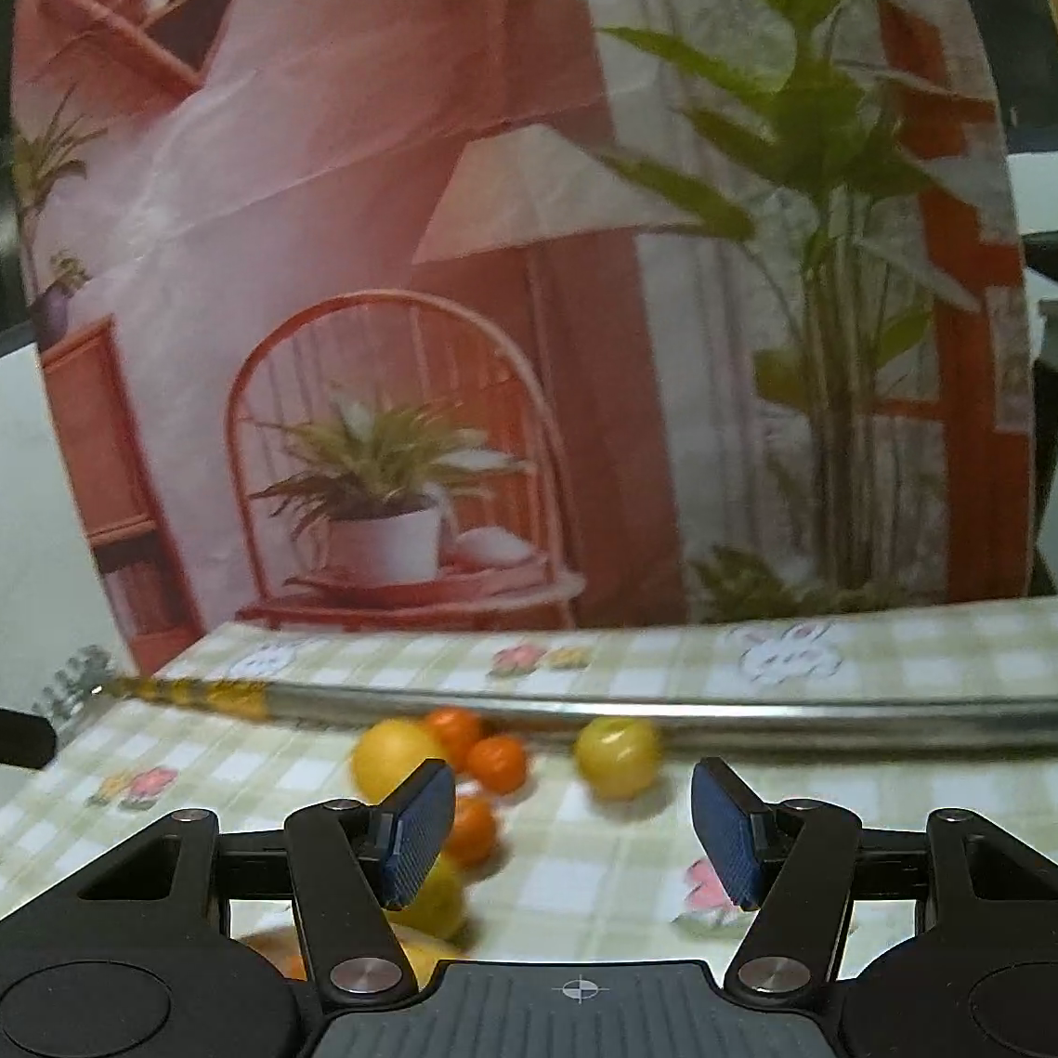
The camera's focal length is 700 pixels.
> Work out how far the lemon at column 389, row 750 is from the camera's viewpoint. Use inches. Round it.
Around 14 inches.
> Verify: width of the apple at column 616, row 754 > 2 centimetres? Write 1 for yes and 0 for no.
1
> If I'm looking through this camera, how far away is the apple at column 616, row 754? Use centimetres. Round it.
I'd say 35 centimetres.
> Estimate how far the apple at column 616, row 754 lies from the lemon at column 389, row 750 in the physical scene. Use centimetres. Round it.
Around 12 centimetres, point to point.
